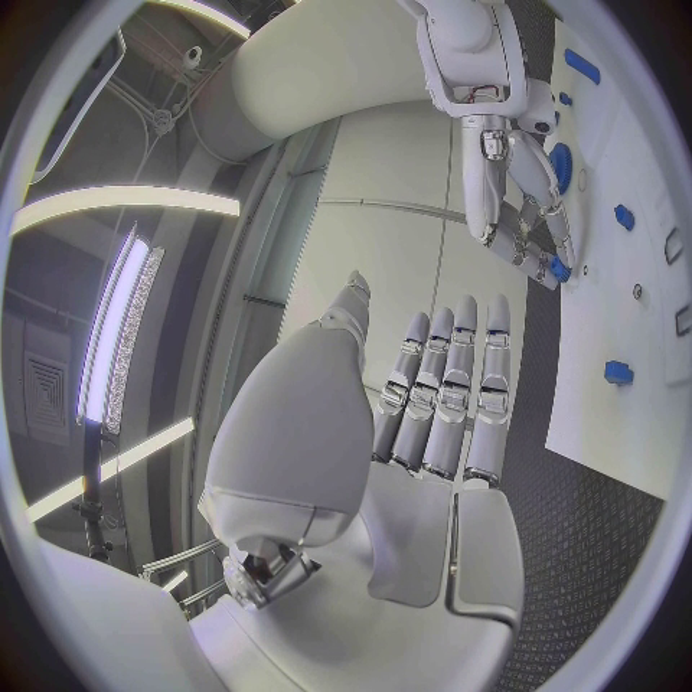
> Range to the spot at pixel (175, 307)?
Approx. 153 centimetres.
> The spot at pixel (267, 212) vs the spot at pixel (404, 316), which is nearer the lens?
The spot at pixel (404, 316).
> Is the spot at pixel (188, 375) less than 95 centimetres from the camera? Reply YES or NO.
NO.
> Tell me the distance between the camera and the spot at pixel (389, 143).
Approx. 107 centimetres.
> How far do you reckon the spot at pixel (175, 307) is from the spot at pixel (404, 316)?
Approx. 217 centimetres.
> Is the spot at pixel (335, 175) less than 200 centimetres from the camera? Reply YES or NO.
YES.
